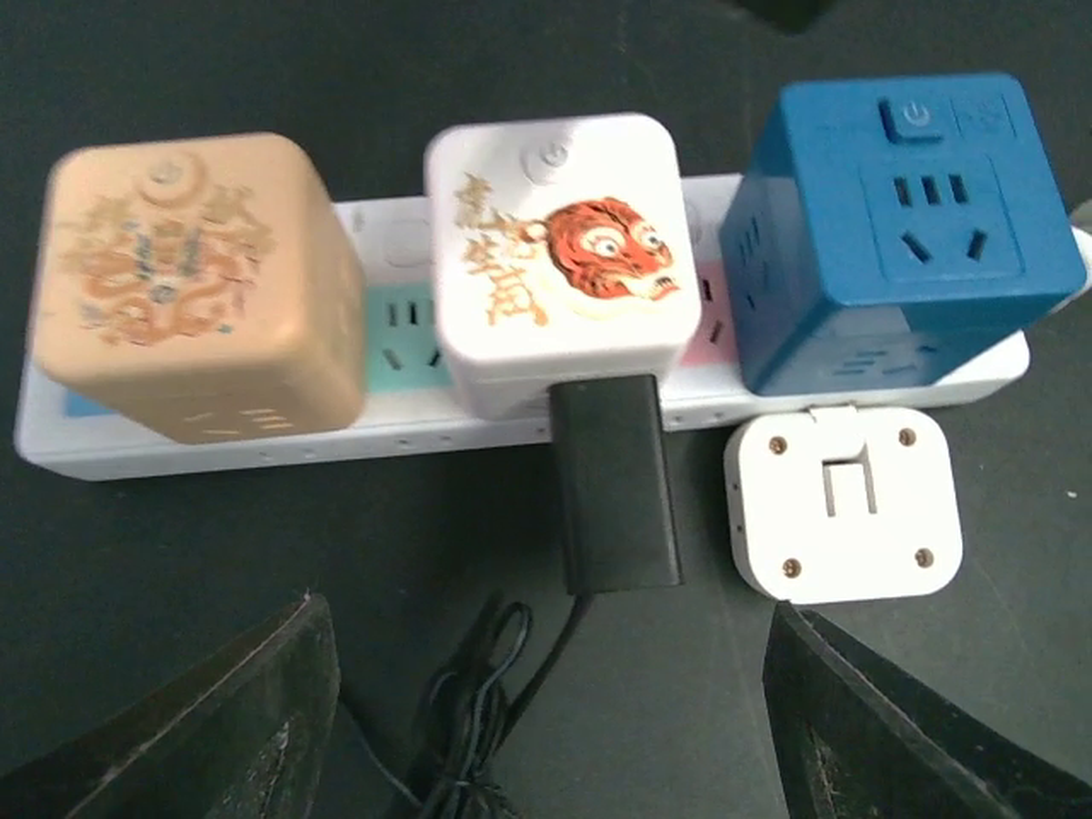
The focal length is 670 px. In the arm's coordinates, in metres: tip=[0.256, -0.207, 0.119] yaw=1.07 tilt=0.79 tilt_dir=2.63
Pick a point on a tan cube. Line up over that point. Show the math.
Tan cube: at (202, 282)
Going straight down, the gripper lands at: (549, 648)
Offset right in the image ≈ -0.074 m
Offset up in the image ≈ 0.070 m
Image right, in the arm's axes = (cos(yaw), sin(yaw)) = (cos(1.07), sin(1.07)) = (0.480, 0.877)
Image up, in the arm's axes = (-sin(yaw), cos(yaw)) = (-0.877, 0.480)
Move = offset right × image right + offset up × image up = -0.074 × (0.480, 0.877) + 0.070 × (-0.877, 0.480) = (-0.097, -0.031) m
New position = tip + move = (0.256, -0.207) + (-0.097, -0.031) = (0.159, -0.238) m
Length of the move = √((-0.097)² + (-0.031)²) = 0.102 m
Already lined up (within 0.02 m)? 0.102 ≥ 0.02, so no
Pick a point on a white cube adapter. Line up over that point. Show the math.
White cube adapter: at (553, 239)
Going straight down, the gripper lands at: (549, 648)
Offset right in the image ≈ -0.001 m
Offset up in the image ≈ 0.083 m
Image right, in the arm's axes = (cos(yaw), sin(yaw)) = (cos(1.07), sin(1.07)) = (0.480, 0.877)
Image up, in the arm's axes = (-sin(yaw), cos(yaw)) = (-0.877, 0.480)
Move = offset right × image right + offset up × image up = -0.001 × (0.480, 0.877) + 0.083 × (-0.877, 0.480) = (-0.073, 0.039) m
New position = tip + move = (0.256, -0.207) + (-0.073, 0.039) = (0.183, -0.168) m
Length of the move = √((-0.073)² + 0.039²) = 0.083 m
Already lined up (within 0.02 m)? 0.083 ≥ 0.02, so no
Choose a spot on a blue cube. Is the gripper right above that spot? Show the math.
Blue cube: at (905, 220)
Going straight down, the gripper lands at: (549, 648)
Offset right in the image ≈ 0.076 m
Offset up in the image ≈ 0.090 m
Image right, in the arm's axes = (cos(yaw), sin(yaw)) = (cos(1.07), sin(1.07)) = (0.480, 0.877)
Image up, in the arm's axes = (-sin(yaw), cos(yaw)) = (-0.877, 0.480)
Move = offset right × image right + offset up × image up = 0.076 × (0.480, 0.877) + 0.090 × (-0.877, 0.480) = (-0.042, 0.110) m
New position = tip + move = (0.256, -0.207) + (-0.042, 0.110) = (0.214, -0.097) m
Length of the move = √((-0.042)² + 0.110²) = 0.118 m
Lined up (within 0.02 m)? 0.118 ≥ 0.02, so no
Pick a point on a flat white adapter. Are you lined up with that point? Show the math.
Flat white adapter: at (840, 505)
Going straight down, the gripper lands at: (549, 648)
Offset right in the image ≈ 0.085 m
Offset up in the image ≈ 0.041 m
Image right, in the arm's axes = (cos(yaw), sin(yaw)) = (cos(1.07), sin(1.07)) = (0.480, 0.877)
Image up, in the arm's axes = (-sin(yaw), cos(yaw)) = (-0.877, 0.480)
Move = offset right × image right + offset up × image up = 0.085 × (0.480, 0.877) + 0.041 × (-0.877, 0.480) = (0.005, 0.094) m
New position = tip + move = (0.256, -0.207) + (0.005, 0.094) = (0.261, -0.113) m
Length of the move = √(0.005² + 0.094²) = 0.094 m
Lined up (within 0.02 m)? 0.094 ≥ 0.02, so no
